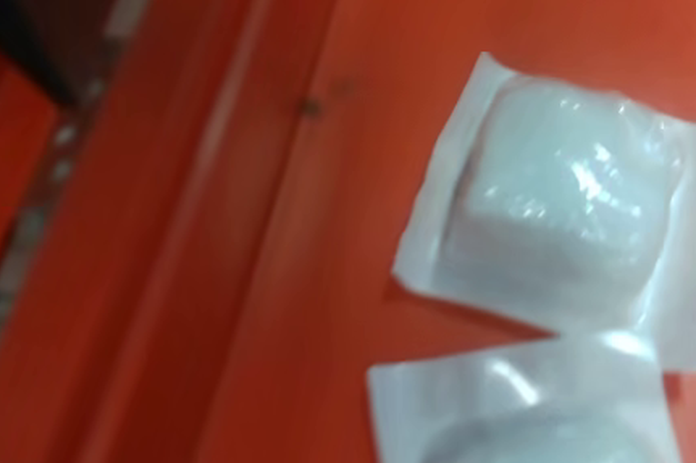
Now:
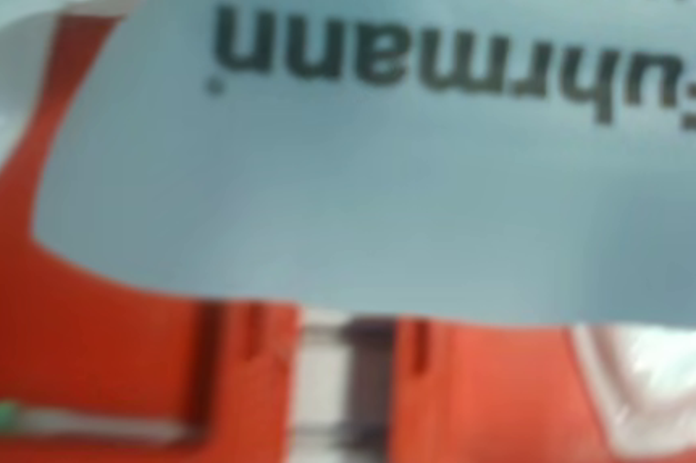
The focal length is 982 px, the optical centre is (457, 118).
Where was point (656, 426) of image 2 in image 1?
out of view
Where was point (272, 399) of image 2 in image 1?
out of view
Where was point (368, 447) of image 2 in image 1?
out of view
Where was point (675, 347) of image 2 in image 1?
out of view
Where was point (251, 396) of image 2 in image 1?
out of view
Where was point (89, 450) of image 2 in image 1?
out of view
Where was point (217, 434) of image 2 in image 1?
out of view
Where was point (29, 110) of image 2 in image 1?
out of view
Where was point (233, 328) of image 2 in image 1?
out of view
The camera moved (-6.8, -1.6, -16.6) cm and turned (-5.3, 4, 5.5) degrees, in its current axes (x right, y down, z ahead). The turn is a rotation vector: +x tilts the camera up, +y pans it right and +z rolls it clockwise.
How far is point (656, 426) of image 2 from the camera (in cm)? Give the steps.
Same point in image 1: out of view, so can't triangulate
Depth by eye: about 38.2 cm
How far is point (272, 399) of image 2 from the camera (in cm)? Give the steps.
Same point in image 1: out of view, so can't triangulate
Depth by eye: about 32.3 cm
